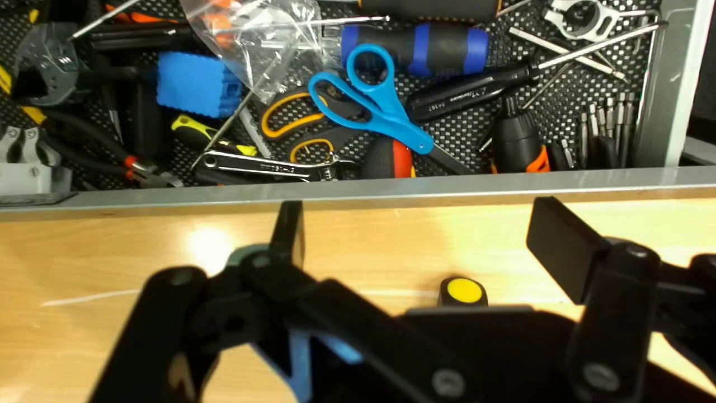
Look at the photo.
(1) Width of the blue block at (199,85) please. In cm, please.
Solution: About 5.3 cm
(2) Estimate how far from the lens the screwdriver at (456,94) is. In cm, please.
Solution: About 38.3 cm
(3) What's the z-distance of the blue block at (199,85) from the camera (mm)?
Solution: About 381 mm
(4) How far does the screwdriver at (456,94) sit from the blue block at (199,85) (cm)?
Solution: About 23.8 cm
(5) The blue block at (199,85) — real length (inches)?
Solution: About 3.0 in
